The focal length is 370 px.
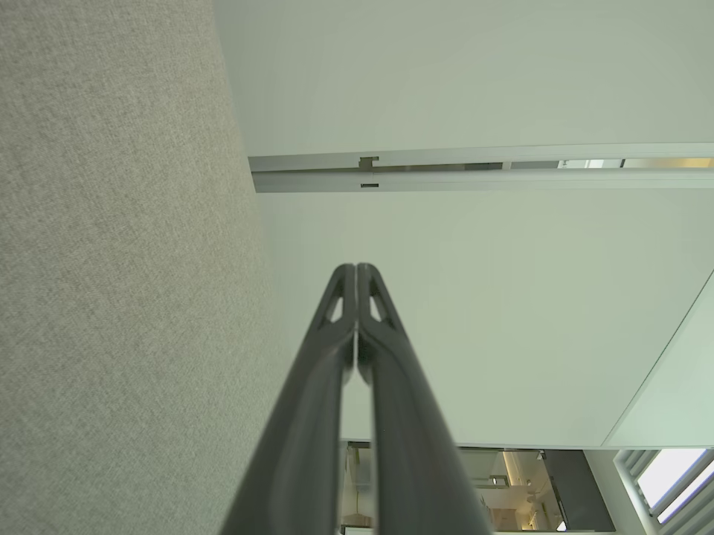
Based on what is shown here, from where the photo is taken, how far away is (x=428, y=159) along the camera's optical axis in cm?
67.4

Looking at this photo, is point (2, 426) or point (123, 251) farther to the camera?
point (123, 251)

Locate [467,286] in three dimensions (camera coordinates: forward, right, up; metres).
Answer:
(0.834, 0.255, -0.041)

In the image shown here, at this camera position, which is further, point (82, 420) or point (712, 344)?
point (712, 344)

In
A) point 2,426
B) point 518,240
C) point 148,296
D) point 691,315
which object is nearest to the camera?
point 2,426

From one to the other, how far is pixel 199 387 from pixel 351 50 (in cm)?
54.3

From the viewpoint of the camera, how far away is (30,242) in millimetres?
139

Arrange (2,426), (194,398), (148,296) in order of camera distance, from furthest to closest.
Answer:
(194,398), (148,296), (2,426)

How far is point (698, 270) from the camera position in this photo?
77.7cm

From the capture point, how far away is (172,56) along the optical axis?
23.4 centimetres

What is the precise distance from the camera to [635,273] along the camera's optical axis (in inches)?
31.29

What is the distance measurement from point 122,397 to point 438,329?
2.622ft

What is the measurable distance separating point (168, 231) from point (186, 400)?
11.9cm

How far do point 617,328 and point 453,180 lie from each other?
23.02 inches

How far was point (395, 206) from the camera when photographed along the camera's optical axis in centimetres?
72.9

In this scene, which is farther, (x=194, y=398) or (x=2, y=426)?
(x=194, y=398)

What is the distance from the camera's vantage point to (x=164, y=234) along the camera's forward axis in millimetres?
226

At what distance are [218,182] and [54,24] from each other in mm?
164

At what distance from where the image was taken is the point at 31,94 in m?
0.14

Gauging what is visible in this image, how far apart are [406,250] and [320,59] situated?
0.41m

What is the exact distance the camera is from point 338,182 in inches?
27.83

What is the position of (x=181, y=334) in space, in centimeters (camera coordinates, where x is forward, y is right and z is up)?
(24.6, -12.0, -4.6)

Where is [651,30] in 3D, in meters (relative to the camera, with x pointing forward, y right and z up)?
(0.532, 0.456, 0.366)
